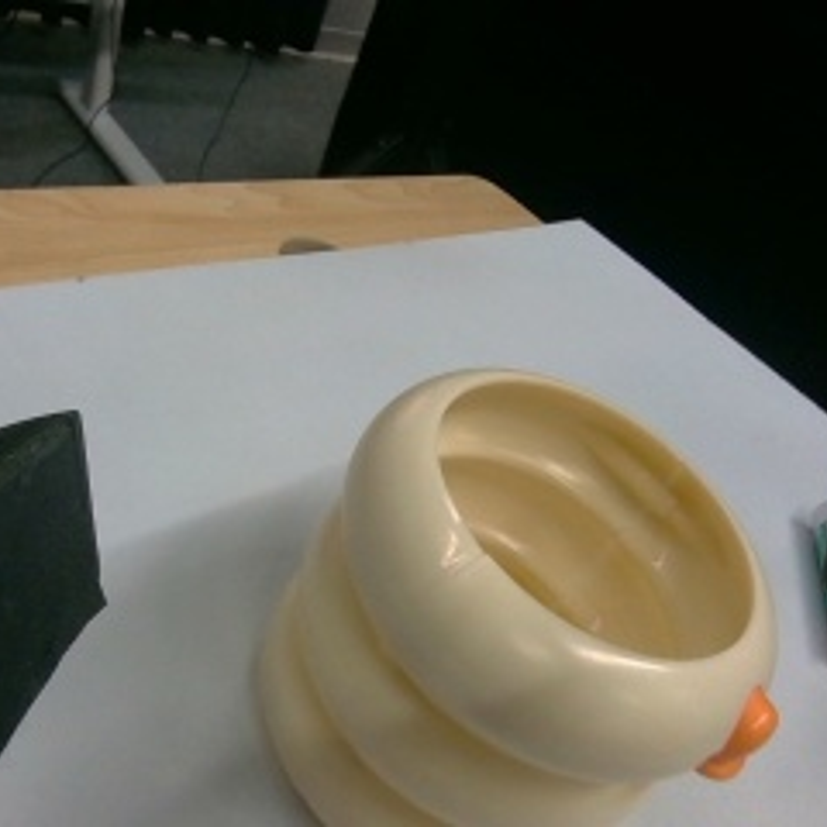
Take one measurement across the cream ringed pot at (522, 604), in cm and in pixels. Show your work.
Real size ≈ 11.9 cm
Edge pixels: (284, 597), (770, 597)
Size in the image = 770 - 284 = 486 px
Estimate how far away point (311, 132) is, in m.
2.13
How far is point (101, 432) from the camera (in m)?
0.25
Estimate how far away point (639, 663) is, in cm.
13.3
